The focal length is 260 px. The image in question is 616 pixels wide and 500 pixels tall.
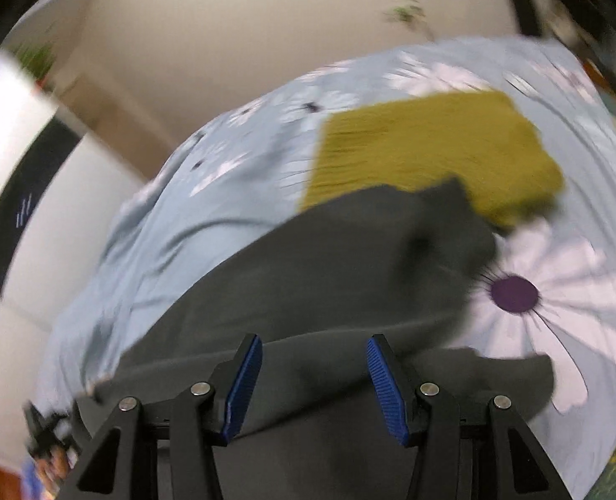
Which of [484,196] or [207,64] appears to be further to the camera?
[207,64]

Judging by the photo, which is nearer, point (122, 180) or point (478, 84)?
point (478, 84)

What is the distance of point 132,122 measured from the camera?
2.15 m

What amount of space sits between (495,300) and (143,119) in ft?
10.54

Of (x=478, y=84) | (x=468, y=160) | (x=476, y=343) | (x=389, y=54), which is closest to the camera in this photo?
(x=476, y=343)

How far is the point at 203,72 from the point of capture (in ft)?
5.20

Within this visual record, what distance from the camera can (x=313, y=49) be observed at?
1.26m

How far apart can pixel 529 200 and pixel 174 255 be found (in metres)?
0.39

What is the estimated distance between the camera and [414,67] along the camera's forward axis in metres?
0.36

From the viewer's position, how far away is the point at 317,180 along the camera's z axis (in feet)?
0.86

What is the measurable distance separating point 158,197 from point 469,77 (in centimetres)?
86.3

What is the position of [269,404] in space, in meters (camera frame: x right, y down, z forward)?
(-0.023, 0.088, 0.129)

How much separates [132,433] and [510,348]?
20.9 cm

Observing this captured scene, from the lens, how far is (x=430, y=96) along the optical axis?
24.5 centimetres

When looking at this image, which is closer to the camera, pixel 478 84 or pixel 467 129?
pixel 467 129

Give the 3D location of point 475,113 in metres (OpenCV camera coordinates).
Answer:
(0.171, -0.146, 0.200)

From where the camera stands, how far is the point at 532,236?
0.15m

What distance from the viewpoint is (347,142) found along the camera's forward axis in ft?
0.89

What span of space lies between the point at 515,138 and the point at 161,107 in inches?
111.49

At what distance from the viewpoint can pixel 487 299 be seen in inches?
6.21

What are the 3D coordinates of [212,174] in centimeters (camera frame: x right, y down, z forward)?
(-21.3, -17.3, 53.7)

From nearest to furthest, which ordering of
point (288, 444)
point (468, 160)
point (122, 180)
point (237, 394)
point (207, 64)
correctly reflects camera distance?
point (237, 394) < point (288, 444) < point (468, 160) < point (122, 180) < point (207, 64)

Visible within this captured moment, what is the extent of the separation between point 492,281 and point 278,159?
13.60 inches
